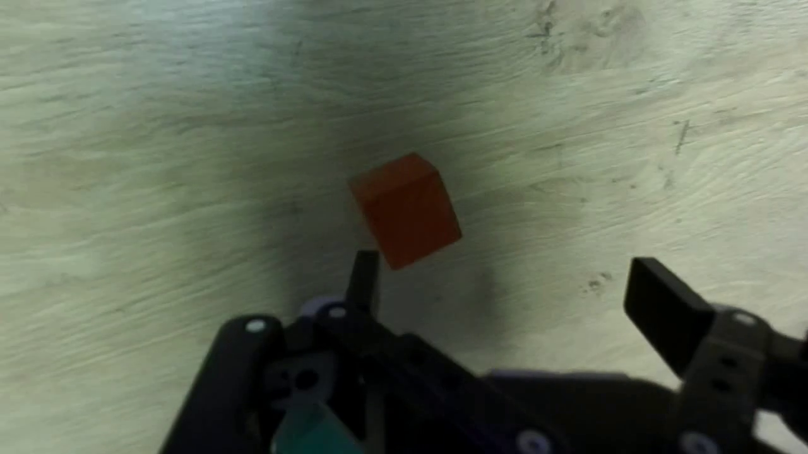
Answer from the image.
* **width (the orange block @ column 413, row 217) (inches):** 1.6
